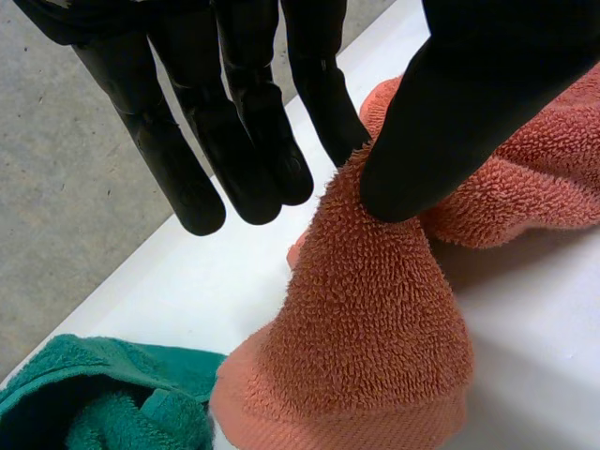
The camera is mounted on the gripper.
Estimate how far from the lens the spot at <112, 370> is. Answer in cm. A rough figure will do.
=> 19cm
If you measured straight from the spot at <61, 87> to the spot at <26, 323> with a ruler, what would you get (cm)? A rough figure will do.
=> 38cm
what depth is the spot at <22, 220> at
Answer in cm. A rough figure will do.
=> 55cm
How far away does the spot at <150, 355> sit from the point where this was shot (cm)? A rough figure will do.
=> 25cm
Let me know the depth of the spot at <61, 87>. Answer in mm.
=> 547mm
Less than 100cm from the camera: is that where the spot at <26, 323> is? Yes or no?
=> yes
